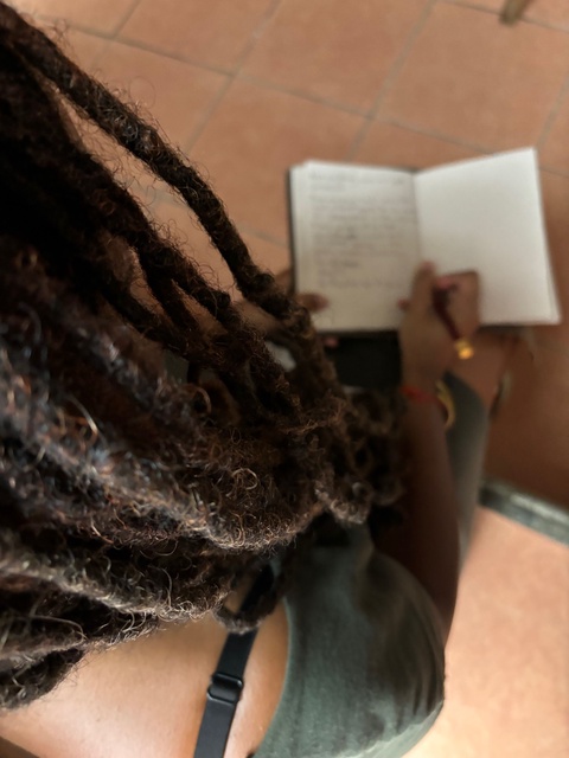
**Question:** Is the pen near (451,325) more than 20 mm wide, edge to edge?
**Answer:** no

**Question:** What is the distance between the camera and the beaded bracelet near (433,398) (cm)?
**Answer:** 97.8 cm

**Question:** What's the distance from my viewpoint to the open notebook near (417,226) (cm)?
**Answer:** 113.3 cm

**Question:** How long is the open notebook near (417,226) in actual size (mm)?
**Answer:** 281 mm

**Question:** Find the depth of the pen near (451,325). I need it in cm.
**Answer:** 104.6 cm

